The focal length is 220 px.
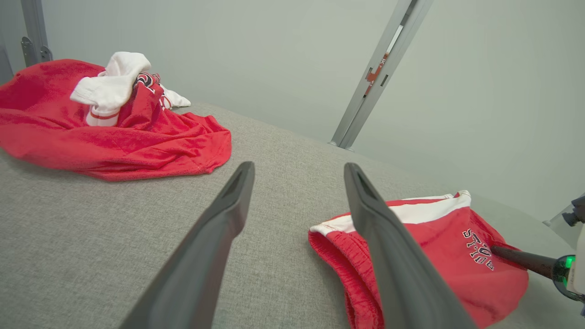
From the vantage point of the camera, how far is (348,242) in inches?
7.57

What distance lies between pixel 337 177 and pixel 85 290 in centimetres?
29.9

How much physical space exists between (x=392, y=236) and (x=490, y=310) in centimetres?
24.6

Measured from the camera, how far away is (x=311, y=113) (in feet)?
2.392

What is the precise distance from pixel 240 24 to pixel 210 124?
421 mm

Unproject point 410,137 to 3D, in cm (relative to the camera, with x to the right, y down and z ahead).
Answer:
(38.8, -5.8, 74.7)

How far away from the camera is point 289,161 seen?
1.105 feet

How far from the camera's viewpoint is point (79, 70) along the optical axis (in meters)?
0.288

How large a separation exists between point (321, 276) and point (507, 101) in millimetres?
826

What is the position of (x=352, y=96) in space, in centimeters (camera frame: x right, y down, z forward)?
(17.9, -18.2, 69.2)

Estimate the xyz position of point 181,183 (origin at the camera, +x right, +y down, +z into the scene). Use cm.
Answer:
(-12.2, 3.0, 23.7)

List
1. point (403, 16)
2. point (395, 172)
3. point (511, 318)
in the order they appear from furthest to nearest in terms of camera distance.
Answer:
1. point (403, 16)
2. point (395, 172)
3. point (511, 318)

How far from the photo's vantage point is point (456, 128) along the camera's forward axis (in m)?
0.717

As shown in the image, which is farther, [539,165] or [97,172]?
[539,165]

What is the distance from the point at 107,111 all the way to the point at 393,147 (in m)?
0.764

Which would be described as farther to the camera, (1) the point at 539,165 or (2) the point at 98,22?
(1) the point at 539,165

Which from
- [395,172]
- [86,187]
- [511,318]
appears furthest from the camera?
[395,172]

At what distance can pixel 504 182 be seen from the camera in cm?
81.0

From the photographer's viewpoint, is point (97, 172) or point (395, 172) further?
point (395, 172)

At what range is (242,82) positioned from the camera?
2.272 ft

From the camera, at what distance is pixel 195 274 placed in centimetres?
5.8

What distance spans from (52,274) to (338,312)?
21.6 centimetres

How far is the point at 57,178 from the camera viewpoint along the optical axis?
197 millimetres
